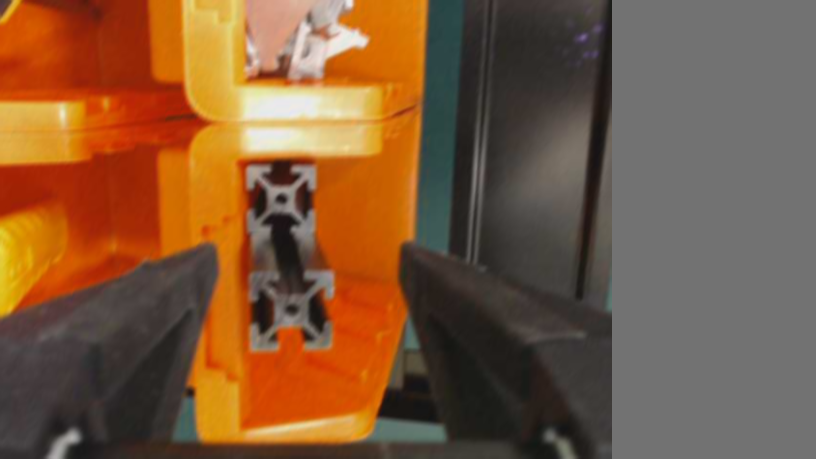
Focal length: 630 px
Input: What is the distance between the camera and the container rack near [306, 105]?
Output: Estimated at 0.177 meters.
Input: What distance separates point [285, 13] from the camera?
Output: Its depth is about 0.188 meters.
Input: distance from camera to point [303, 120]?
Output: Around 0.178 meters.
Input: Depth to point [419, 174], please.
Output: Maybe 0.334 meters.
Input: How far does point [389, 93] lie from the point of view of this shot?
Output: About 0.233 meters.
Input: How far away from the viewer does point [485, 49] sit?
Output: 0.311 meters.
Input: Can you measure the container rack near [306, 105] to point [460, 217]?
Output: Close to 0.171 meters.
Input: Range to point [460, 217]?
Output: Depth: 0.326 meters.
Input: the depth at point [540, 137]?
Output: Close to 0.317 meters.
